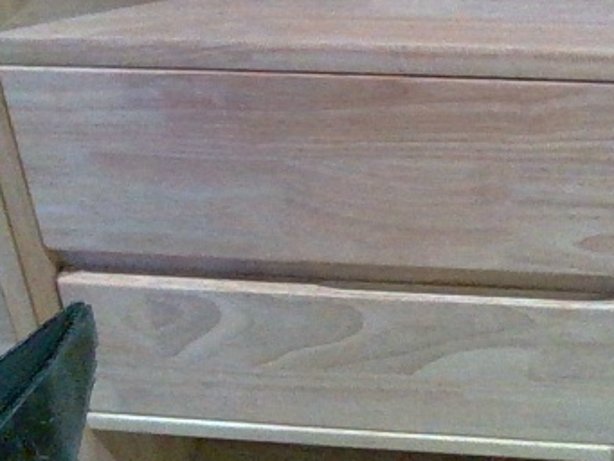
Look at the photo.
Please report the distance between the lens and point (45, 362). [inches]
3.4 in
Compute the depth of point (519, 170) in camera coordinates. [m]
0.417 m
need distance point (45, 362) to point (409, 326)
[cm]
43.4 cm
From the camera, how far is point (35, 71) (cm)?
40.9 cm
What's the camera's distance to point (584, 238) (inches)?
17.5 in
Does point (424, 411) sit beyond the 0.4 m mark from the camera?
yes
